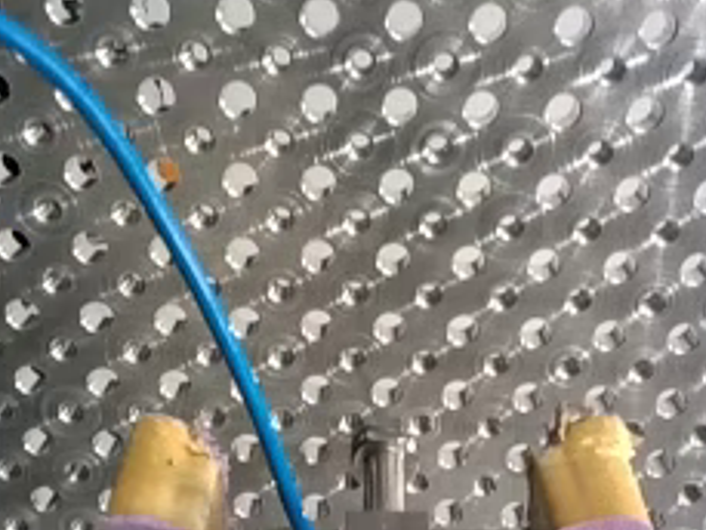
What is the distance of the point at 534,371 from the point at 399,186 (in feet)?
0.214

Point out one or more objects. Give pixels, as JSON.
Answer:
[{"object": "blue cable", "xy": [174, 238]}]

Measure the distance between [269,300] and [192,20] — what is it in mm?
74

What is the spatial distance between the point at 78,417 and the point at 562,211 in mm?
147

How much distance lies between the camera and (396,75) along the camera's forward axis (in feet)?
0.745

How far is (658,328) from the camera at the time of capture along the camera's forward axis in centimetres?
25.0

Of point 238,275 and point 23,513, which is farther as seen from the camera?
point 23,513

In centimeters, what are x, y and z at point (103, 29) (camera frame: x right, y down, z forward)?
(-5.9, -5.6, 22.6)

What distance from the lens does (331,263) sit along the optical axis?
0.245 metres

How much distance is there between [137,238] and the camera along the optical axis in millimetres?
244

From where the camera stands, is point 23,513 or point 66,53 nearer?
point 66,53

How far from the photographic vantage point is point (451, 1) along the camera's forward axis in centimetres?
22.1

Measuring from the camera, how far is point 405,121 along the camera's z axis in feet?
0.759

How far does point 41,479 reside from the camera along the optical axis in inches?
10.71

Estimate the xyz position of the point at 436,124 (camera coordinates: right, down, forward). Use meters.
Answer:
(0.021, -0.035, 0.231)

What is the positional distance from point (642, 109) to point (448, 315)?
0.235 feet

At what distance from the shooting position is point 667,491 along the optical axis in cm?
26.9

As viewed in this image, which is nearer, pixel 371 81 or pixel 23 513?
pixel 371 81
